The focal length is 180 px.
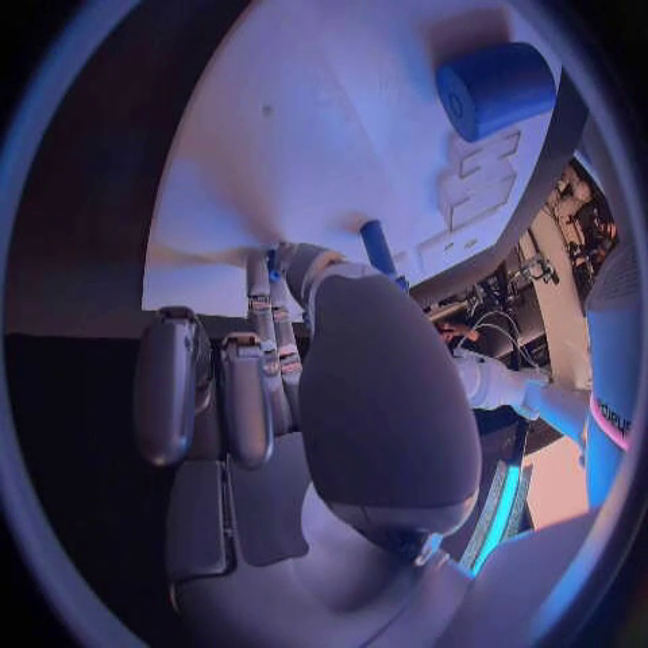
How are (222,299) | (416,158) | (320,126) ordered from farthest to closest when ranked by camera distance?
(222,299)
(416,158)
(320,126)

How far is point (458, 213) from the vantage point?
0.116m

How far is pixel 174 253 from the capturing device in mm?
100

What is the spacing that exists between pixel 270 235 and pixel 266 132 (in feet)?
0.211

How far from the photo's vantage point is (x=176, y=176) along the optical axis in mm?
60

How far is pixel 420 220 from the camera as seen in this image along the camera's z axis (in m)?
0.148

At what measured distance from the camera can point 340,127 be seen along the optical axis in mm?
68

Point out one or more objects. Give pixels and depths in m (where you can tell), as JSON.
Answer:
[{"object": "thick cylinder", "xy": [493, 88]}, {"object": "short blue peg", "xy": [378, 246], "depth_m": 0.118}]

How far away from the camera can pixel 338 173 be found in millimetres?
93

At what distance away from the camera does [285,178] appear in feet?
0.286

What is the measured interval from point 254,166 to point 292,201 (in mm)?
32

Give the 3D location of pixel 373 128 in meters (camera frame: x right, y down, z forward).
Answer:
(0.028, -0.080, 0.071)

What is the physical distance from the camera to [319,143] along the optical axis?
74 mm

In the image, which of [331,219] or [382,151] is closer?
[382,151]

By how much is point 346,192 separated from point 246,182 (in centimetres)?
6.3

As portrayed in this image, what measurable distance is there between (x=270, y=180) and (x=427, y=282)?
360mm

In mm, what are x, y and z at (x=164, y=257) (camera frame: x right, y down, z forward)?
(-110, -38, 98)

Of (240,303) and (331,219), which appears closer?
(331,219)
